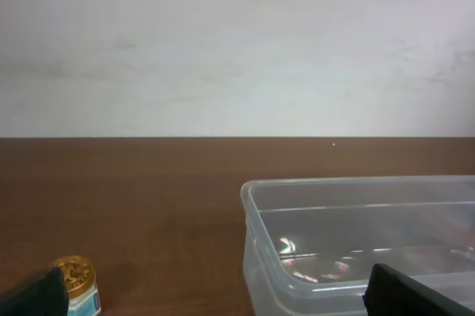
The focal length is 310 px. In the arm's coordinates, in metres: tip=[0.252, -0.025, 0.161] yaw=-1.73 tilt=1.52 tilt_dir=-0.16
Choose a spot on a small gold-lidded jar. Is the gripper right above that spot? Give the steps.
Small gold-lidded jar: at (75, 265)
Going straight down, the gripper lands: below the picture
Error right in the picture ≈ -0.106 m
Error up in the picture ≈ 0.114 m
Picture right, in the arm's axes = (cos(yaw), sin(yaw)) = (cos(-1.73), sin(-1.73)) = (-0.159, -0.987)
Picture up, in the arm's axes = (-sin(yaw), cos(yaw)) = (0.987, -0.159)
Move = error right × picture right + error up × picture up = -0.106 × (-0.159, -0.987) + 0.114 × (0.987, -0.159) = (0.129, 0.086) m
Goal = tip + move = (0.252, -0.025) + (0.129, 0.086) = (0.381, 0.061) m
Distance to move = √(0.129² + 0.086²) = 0.155 m
Lined up (within 0.02 m)? 0.155 ≥ 0.02, so no
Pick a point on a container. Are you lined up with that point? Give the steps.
Container: at (332, 225)
Going straight down, the gripper lands: below the picture
Error right in the picture ≈ 0.131 m
Error up in the picture ≈ 0.196 m
Picture right, in the arm's axes = (cos(yaw), sin(yaw)) = (cos(-1.73), sin(-1.73)) = (-0.159, -0.987)
Picture up, in the arm's axes = (-sin(yaw), cos(yaw)) = (0.987, -0.159)
Move = error right × picture right + error up × picture up = 0.131 × (-0.159, -0.987) + 0.196 × (0.987, -0.159) = (0.173, -0.160) m
Goal = tip + move = (0.252, -0.025) + (0.173, -0.160) = (0.425, -0.185) m
Distance to move = √(0.173² + (-0.160)²) = 0.236 m
Lined up (within 0.02 m)? 0.236 ≥ 0.02, so no
